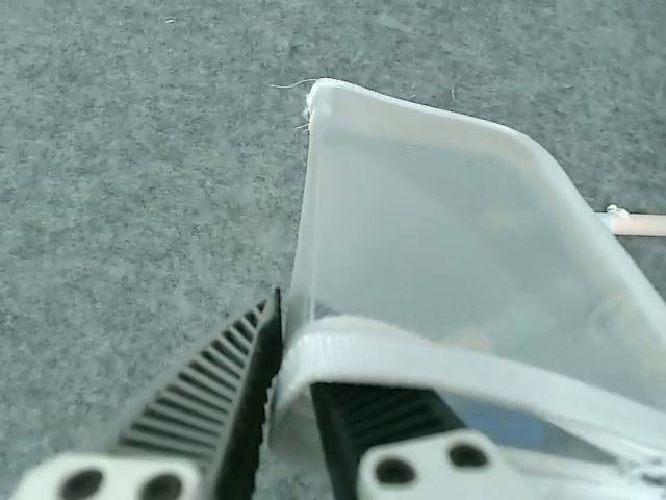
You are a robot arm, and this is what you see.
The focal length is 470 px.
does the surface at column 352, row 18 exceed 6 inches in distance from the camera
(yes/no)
Yes
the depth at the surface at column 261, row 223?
Roughly 10.8 inches from the viewpoint.
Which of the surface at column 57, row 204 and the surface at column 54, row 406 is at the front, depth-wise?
The surface at column 54, row 406, I think.
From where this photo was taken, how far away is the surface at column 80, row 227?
10.4 inches from the camera.
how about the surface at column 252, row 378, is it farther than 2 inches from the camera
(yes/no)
Yes
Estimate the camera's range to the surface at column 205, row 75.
The surface at column 205, row 75 sits about 12.2 inches away.
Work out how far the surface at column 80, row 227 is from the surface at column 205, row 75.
Around 5.0 inches, point to point.
